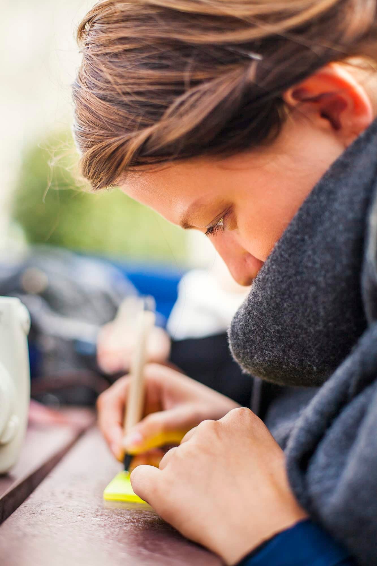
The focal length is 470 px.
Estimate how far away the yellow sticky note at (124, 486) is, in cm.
32.4
